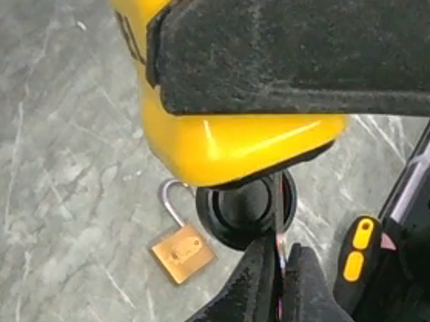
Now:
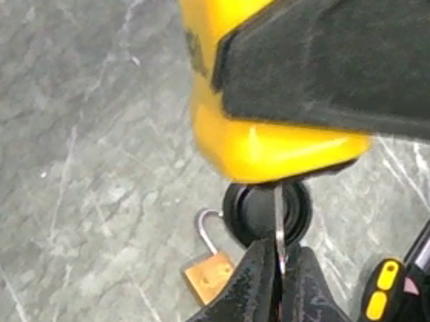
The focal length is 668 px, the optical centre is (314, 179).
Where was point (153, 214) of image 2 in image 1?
[114, 190]
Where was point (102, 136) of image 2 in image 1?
[52, 111]
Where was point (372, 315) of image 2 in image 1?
[349, 275]
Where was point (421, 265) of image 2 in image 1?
[397, 219]
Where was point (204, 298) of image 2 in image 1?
[175, 275]
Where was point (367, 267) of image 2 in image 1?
[342, 225]
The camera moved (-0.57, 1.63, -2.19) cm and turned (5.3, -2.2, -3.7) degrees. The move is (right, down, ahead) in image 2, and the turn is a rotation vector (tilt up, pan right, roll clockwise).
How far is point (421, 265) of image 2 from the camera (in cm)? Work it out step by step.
Match in image 1: (397, 219)
Lens distortion: small
Without the rotation = (397, 219) rotated by (-5.3, 2.2, 3.7) degrees = (419, 288)
Parallax in y = 288 - 265 = 23 px
Pixels from centre = 288 - 179 = 109 px
Depth = (focal length · move down - pixels from centre · move ahead) / parallax = (668 · 1.63 - 109 · (-2.19)) / 23 = (1088.84 - (-238.71)) / 23 = 1327.55 / 23 = 57.7 cm
